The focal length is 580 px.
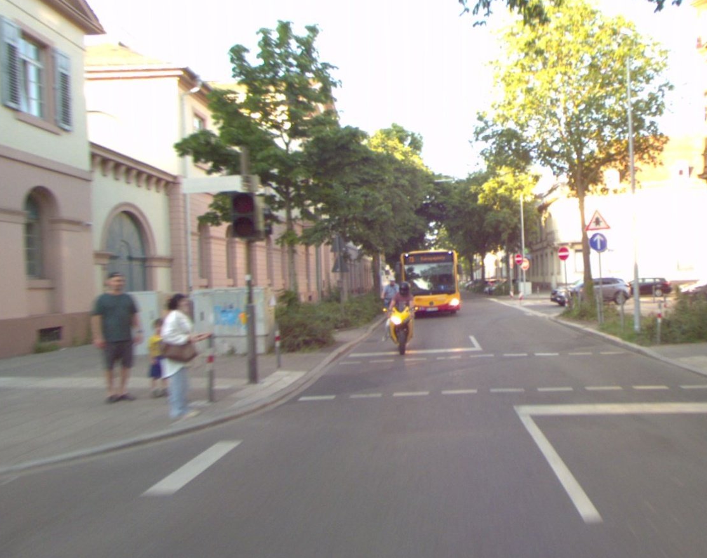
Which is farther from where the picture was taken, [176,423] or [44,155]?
[44,155]

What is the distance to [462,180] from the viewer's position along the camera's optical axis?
170 ft

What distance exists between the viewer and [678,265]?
42422 millimetres

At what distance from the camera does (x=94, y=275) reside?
17784 millimetres

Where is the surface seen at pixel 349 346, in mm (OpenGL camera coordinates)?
(98, -1886, -16291)

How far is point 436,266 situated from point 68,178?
564 inches

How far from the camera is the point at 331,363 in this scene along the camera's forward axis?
1298cm

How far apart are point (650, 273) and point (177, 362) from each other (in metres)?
44.7

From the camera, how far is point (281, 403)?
9064mm

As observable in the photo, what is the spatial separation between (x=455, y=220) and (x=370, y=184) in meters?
28.3

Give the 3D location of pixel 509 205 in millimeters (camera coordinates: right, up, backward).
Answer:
(13972, 6345, -48551)

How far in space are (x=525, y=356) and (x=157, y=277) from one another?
13928 millimetres

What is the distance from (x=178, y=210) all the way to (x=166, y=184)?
0.98 m

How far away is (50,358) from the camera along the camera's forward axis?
1482cm

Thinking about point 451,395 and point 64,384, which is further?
point 64,384

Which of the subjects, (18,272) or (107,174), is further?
(107,174)

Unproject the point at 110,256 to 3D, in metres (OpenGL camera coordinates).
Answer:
(-6.78, 0.63, -18.46)

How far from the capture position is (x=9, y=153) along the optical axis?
14126 millimetres

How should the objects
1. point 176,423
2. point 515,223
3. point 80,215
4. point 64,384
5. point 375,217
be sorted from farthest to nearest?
point 515,223, point 375,217, point 80,215, point 64,384, point 176,423

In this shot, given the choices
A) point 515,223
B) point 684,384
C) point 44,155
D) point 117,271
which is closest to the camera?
point 684,384

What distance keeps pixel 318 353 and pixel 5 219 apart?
7.24 metres

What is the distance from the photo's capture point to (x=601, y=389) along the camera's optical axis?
27.3 ft

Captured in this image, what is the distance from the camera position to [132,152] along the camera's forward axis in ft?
75.0
